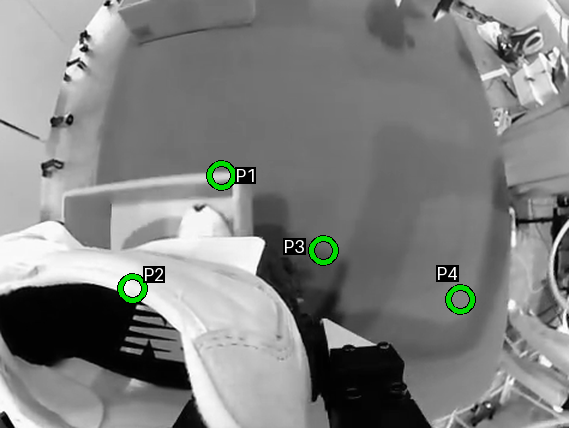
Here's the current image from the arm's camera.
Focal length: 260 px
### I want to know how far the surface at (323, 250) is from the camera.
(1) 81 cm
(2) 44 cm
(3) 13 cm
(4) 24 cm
(2)

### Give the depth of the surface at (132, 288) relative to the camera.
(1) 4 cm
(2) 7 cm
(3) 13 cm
(2)

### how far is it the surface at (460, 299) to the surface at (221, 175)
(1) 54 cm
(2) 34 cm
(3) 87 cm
(1)

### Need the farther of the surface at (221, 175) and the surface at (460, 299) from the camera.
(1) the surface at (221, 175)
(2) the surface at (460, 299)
(2)

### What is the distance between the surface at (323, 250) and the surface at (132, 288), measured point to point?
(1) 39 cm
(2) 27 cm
(1)

